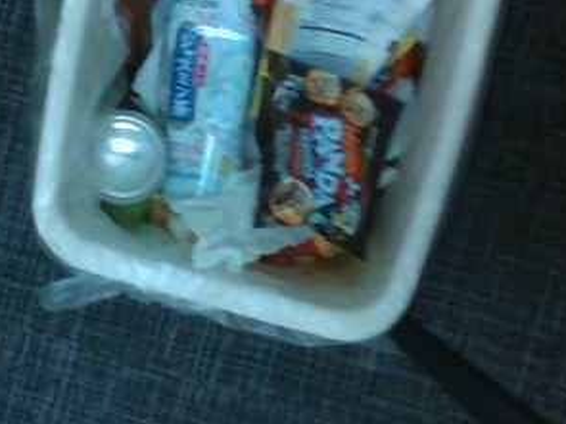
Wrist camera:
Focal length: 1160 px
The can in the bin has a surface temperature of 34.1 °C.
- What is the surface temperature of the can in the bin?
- The can's surface temperature is 34.1 °C.
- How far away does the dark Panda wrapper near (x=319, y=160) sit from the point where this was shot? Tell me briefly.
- It's roughly 72.4 cm from the lens.
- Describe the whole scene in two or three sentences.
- The camera looks down into a white bin with rounded corners, which has a clear plastic liner and is filled with packaging and other rubbish. Inside are a can, a light blue package, a dark wrapper and some crumpled white tissue. The bin sits on a dark blue-grey woven surface, and the picture is a little blurry.
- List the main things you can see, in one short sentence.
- There is a white bin holding a can, a light blue package, a dark snack wrapper, crumpled white tissue and other wrappers, on dark woven fabric or carpet.
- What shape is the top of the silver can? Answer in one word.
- Round
